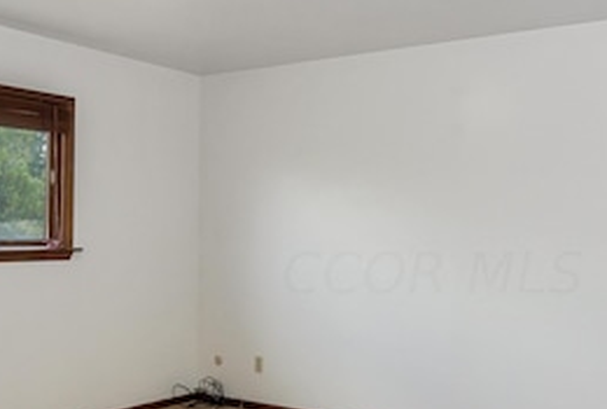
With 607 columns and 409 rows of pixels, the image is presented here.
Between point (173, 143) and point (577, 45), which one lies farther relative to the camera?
point (173, 143)

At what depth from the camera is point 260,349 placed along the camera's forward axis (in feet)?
16.7

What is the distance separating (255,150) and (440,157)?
4.90ft

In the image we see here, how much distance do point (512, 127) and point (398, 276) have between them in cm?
116

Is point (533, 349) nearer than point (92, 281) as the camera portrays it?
Yes

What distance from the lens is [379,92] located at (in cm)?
453

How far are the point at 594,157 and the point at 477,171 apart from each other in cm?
70

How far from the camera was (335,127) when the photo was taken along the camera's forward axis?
474 centimetres

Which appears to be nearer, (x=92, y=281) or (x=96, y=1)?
(x=96, y=1)

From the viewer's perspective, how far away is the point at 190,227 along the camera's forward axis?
5478 mm

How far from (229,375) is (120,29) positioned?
2436 millimetres

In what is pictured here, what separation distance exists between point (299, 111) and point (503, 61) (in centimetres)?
150

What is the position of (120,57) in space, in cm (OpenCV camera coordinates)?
(-115, -94, 506)

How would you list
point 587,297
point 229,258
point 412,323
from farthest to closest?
point 229,258, point 412,323, point 587,297

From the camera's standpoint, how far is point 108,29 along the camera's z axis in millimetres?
4401

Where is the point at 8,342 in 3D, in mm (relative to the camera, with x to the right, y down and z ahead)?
(-1664, 819, 4435)

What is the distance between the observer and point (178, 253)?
5.40m

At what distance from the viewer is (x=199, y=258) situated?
18.1 ft

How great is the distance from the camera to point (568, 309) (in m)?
3.63

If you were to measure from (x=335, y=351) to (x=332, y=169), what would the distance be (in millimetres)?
1198

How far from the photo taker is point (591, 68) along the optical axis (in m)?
3.63

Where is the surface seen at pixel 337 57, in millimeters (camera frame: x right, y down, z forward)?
(250, -938, 4741)

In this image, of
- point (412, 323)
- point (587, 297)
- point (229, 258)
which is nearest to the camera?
point (587, 297)
